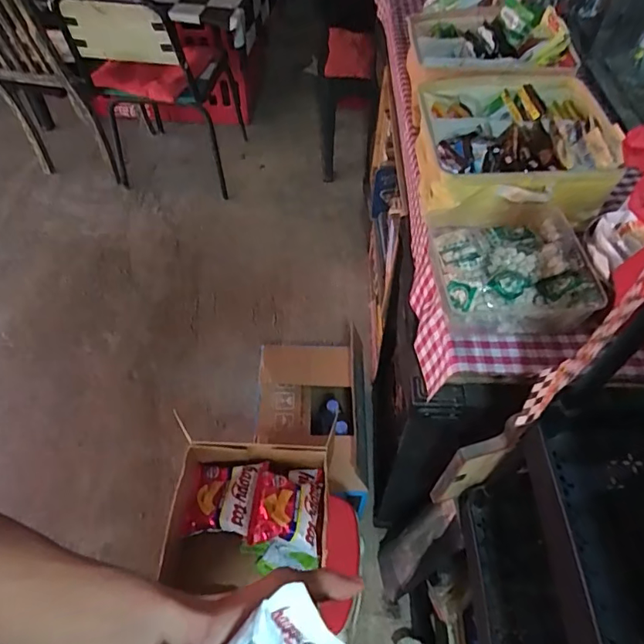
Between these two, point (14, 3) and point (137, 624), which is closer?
point (137, 624)

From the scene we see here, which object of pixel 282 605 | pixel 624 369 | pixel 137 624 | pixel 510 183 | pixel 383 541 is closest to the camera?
pixel 282 605

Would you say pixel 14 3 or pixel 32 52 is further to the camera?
pixel 32 52

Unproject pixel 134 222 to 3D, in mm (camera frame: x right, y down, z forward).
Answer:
(-702, -372, 1834)

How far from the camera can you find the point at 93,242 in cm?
183.9

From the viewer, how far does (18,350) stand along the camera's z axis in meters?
1.576

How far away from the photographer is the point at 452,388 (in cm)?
74.3

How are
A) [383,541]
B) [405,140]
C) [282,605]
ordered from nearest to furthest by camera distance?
[282,605], [405,140], [383,541]

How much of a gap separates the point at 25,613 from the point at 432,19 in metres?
1.171

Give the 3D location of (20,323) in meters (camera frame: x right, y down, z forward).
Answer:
(-1.004, 0.006, 1.629)

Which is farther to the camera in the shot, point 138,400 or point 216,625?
point 138,400

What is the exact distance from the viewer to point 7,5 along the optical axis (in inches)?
51.18

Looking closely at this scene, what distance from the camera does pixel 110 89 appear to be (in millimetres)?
1654

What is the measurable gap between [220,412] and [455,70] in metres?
1.139

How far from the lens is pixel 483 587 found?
72.5cm

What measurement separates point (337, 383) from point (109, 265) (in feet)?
3.432

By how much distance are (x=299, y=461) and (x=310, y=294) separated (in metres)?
0.892

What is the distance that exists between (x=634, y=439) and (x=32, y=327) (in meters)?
1.695

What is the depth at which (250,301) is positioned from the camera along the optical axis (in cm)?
173.1

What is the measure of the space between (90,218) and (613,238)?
1759mm

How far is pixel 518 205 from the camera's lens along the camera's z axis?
28.32 inches

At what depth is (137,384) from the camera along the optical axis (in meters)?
1.553

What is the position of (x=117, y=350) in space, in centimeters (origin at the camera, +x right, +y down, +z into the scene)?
(-67.8, 9.6, 162.4)
